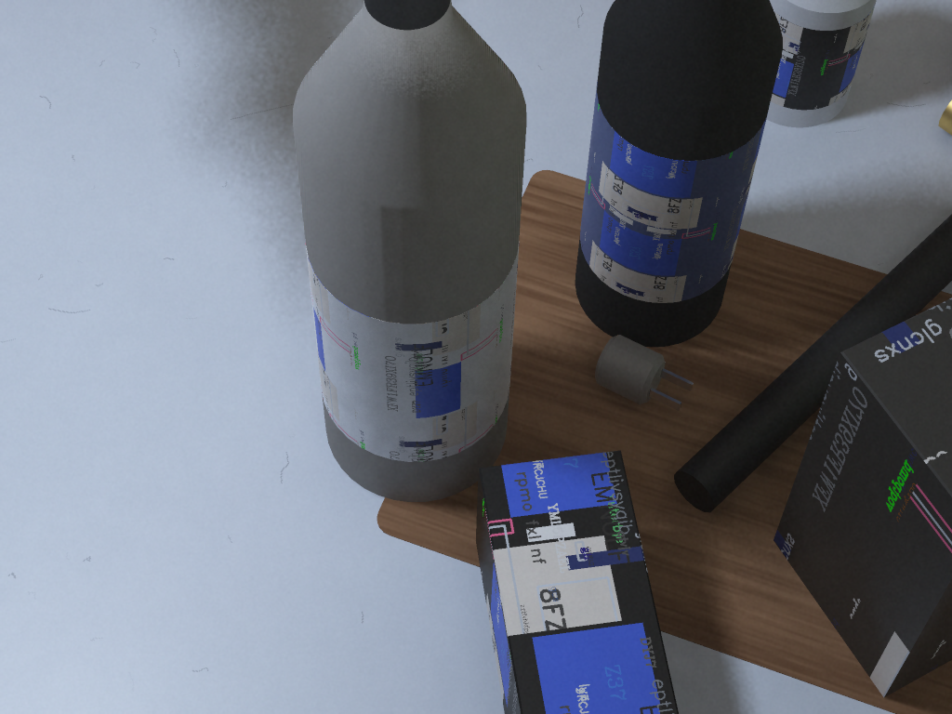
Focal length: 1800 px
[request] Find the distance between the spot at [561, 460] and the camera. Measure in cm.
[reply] Approximately 78 cm
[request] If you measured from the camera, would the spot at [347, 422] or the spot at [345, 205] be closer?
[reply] The spot at [345, 205]
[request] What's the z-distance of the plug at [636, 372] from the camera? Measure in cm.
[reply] Approximately 86 cm
